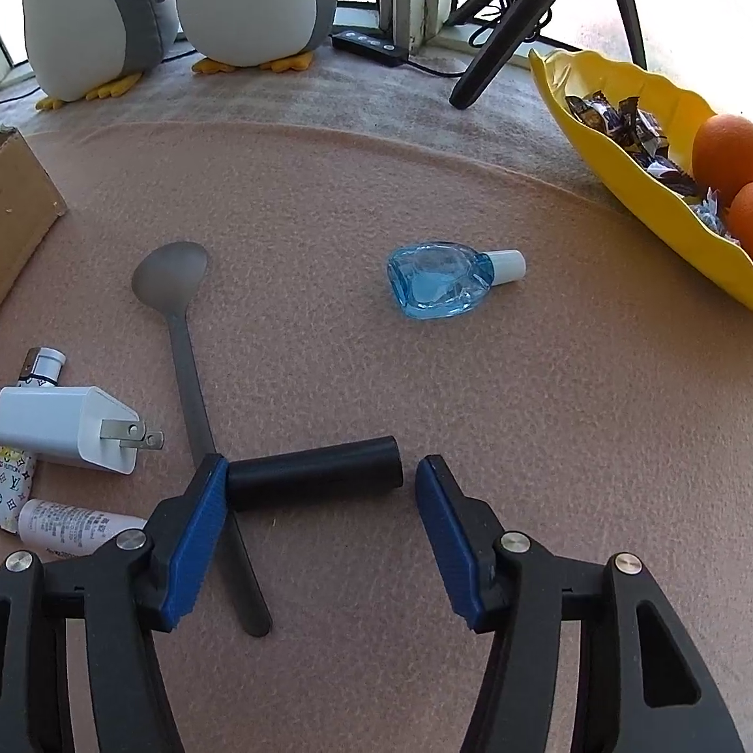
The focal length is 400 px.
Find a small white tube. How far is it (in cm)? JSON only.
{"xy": [68, 531], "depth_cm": 10.5}
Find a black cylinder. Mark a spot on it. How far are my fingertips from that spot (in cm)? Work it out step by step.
Where the fingertips would meet: at (325, 470), depth: about 12.9 cm
Black cylinder: at (358, 469), depth: about 11.4 cm
Ahead = object depth - fingertip depth = 11.4 - 12.9 = -1.5 cm
Right of the fingertips: about 1.0 cm
Down from the fingertips: about -0.4 cm
Total distance = sqrt(ahead^2 + right^2 + down^2) = sqrt((-1.5)^2 + 1.0^2 + (-0.4)^2) = 1.8 cm
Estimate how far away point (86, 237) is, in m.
0.186
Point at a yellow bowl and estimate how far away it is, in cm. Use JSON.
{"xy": [561, 74], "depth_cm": 16.4}
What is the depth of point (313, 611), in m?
0.108
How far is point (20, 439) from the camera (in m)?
0.105
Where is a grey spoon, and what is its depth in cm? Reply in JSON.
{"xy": [165, 280], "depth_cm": 16.2}
